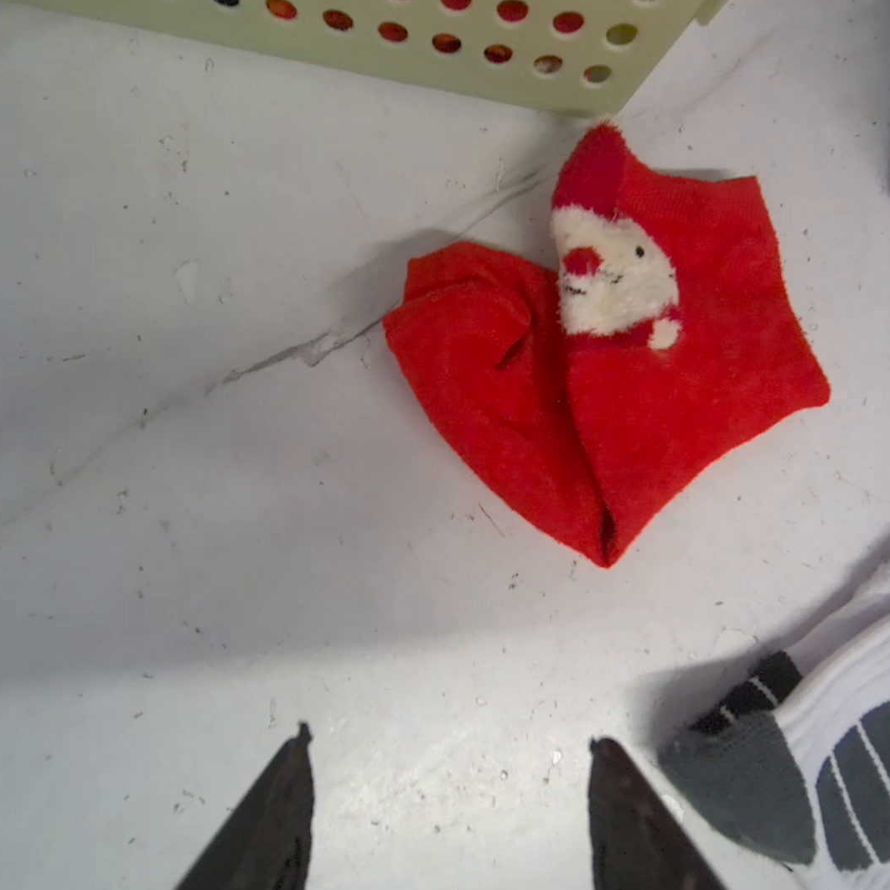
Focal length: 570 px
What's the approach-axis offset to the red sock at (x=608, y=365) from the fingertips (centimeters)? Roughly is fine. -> The red sock at (x=608, y=365) lies ahead of the gripper tips, along the gripper axis, by 9 centimetres.
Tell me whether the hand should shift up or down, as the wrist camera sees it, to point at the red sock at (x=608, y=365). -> Per the wrist feed, pointing the jaws at the red sock at (x=608, y=365) needs a move up.
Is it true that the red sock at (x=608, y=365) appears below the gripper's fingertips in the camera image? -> No.
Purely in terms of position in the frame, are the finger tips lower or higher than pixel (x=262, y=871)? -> The finger tips are higher in the frame.
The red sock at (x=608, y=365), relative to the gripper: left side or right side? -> Relative to the end effector, the red sock at (x=608, y=365) falls on the right.
